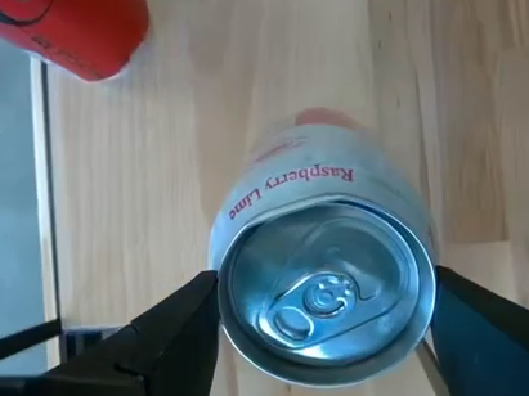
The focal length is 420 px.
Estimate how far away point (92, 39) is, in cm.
21.5
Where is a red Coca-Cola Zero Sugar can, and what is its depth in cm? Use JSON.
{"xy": [79, 22], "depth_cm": 20.3}
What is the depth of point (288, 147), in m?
0.117
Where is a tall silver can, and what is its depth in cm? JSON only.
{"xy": [322, 255], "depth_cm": 10.1}
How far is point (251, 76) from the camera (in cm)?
23.1
